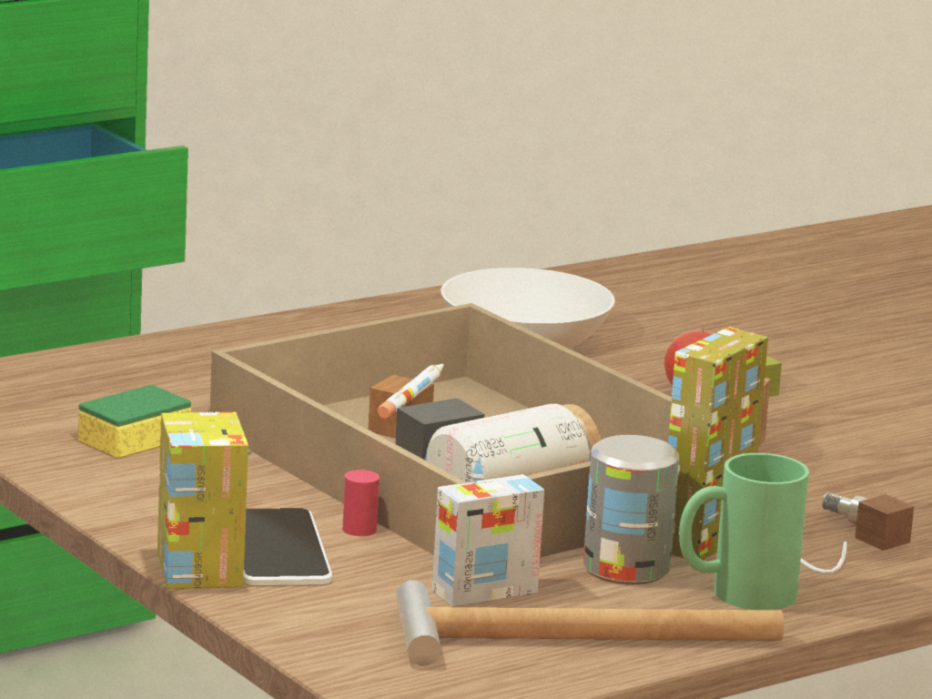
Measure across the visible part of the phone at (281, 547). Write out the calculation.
Actual size ≈ 6.6 cm
Edge pixels: (245, 547), (322, 547)
Size in the image = 322 - 245 = 77 px
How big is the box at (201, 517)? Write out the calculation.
Actual size ≈ 14.5 cm
Edge pixels: (200, 587), (205, 412)
Size in the image = sqrt((205 - 200)^2 + (587 - 412)^2) = 175 px
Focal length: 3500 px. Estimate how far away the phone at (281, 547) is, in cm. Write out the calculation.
Depth = focal length * actual size / size in the image = 3500 * 6.6 / 77 = 300.0 cm
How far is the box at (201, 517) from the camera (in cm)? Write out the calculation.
Depth = focal length * actual size / size in the image = 3500 * 14.5 / 175 = 290.0 cm
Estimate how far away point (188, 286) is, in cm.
574.4
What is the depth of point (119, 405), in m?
3.18
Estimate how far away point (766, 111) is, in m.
6.99
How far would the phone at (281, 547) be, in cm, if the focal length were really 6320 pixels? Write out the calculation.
Depth = focal length * actual size / size in the image = 6320 * 6.6 / 77 = 541.7 cm
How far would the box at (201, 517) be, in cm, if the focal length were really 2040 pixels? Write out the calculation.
Depth = focal length * actual size / size in the image = 2040 * 14.5 / 175 = 169.0 cm
